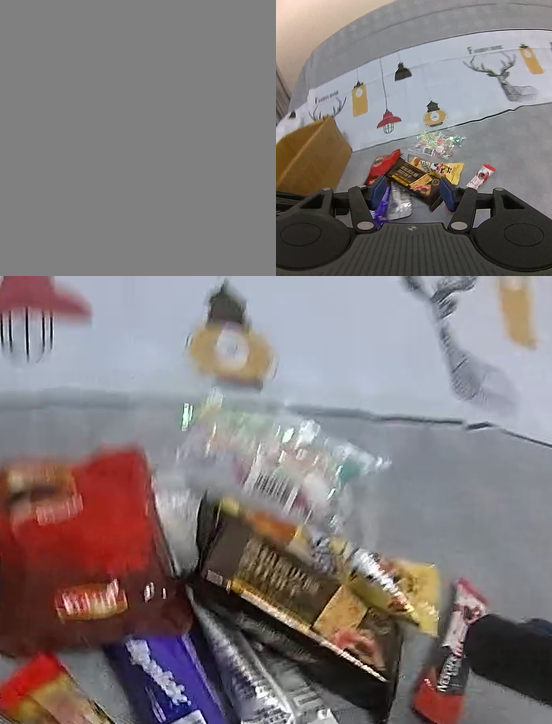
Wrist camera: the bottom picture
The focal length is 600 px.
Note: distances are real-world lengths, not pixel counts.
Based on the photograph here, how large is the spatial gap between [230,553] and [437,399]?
298 mm

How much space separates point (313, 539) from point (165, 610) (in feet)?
0.283

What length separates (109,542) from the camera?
0.245 meters

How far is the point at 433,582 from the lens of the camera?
0.299 metres

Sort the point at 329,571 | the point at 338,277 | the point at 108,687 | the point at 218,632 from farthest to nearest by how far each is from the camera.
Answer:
the point at 338,277 → the point at 329,571 → the point at 218,632 → the point at 108,687

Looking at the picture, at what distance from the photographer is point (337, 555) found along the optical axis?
27.5 cm

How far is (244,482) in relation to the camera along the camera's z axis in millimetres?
317

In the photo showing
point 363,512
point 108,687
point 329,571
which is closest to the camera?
point 108,687

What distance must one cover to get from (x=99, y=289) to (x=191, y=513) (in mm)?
162

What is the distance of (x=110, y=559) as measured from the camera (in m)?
0.239

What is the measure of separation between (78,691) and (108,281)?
0.844 ft

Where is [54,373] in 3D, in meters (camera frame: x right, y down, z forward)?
(-0.121, -0.076, 0.316)

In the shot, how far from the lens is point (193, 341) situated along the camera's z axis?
0.369 metres

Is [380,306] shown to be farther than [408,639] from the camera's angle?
Yes

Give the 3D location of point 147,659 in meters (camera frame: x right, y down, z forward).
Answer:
(-0.047, 0.058, 0.211)

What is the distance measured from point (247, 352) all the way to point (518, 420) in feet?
0.961

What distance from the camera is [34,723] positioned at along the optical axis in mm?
182

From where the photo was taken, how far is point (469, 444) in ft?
1.521

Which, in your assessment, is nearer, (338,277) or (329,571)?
(329,571)

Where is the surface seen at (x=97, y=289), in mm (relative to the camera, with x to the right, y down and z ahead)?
(-103, -133, 341)

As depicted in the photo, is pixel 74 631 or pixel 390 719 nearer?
pixel 74 631

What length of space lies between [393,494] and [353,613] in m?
0.131

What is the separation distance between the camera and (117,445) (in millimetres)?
301
